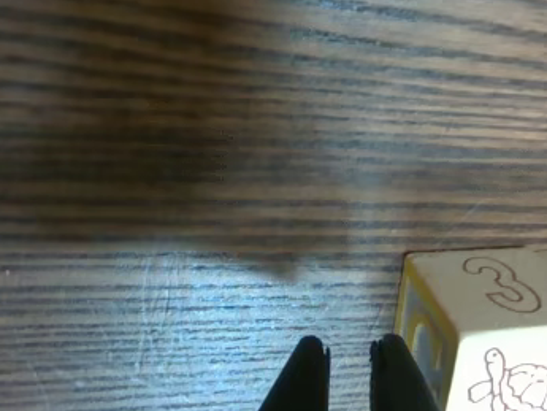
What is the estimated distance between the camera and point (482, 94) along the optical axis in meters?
0.097

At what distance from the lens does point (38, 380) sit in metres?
0.115

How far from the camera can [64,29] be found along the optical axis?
8.7 cm

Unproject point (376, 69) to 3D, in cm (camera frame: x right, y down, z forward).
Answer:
(1.9, -2.5, 9.3)

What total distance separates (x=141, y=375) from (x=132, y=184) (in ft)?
0.146

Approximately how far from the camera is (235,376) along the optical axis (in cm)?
12.1

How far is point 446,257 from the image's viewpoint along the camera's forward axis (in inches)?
4.23

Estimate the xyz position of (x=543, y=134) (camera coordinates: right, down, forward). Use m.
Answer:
(0.057, -0.015, 0.102)

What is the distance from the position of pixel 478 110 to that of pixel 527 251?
0.118ft

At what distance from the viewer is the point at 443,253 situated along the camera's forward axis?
0.360 feet

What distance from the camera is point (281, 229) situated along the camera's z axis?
0.106 meters

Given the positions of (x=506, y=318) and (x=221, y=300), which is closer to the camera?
(x=506, y=318)

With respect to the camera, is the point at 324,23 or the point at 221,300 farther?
the point at 221,300

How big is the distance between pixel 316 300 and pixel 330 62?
2.03 inches

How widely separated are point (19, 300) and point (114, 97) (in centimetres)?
4.5

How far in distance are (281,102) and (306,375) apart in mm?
47

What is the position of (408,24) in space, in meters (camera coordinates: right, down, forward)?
(0.025, -0.033, 0.091)

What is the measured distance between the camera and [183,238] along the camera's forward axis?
4.12 inches

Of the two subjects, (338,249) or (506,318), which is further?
(338,249)

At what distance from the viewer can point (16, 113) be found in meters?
0.092

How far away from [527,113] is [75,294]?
9.8cm
